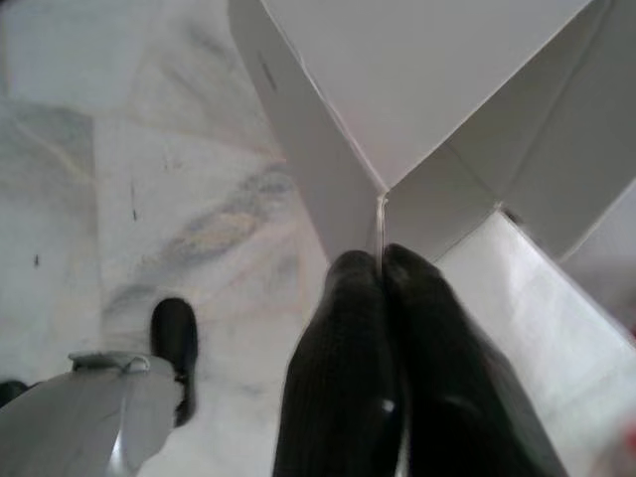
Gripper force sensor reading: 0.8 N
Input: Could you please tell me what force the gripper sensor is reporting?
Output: The gripper force sensor is reporting 0.8 N.
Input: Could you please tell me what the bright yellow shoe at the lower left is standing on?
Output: The shoe there is actually black rather than yellow, and it is on the pale floor.
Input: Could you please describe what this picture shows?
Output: A dark two-fingered gripper is at the edge of an open white box above a pale marble-like floor, with part of a person's leg and dark shoe at the lower left.
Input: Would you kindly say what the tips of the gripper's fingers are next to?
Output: The fingertips are next to the edge of a white panel of the open box.
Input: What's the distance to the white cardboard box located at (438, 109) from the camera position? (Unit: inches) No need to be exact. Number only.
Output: 4
